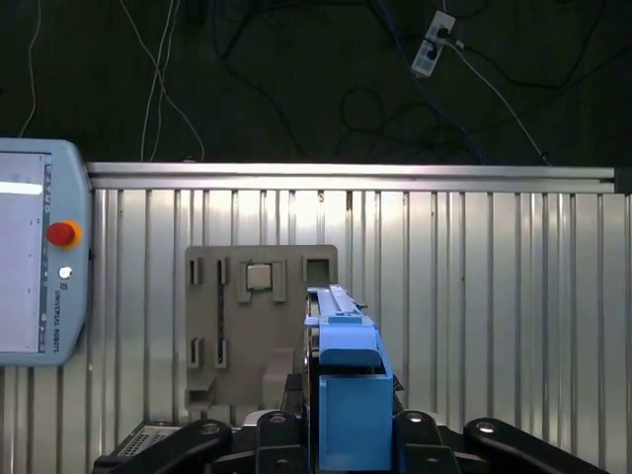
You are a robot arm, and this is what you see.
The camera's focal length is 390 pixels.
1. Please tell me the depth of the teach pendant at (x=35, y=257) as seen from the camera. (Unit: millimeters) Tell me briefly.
508 mm from the camera.
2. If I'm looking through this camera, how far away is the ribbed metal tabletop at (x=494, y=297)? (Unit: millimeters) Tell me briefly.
The camera is 553 mm from the ribbed metal tabletop at (x=494, y=297).
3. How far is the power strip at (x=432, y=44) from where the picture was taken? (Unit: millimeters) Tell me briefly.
1394 mm, roughly.
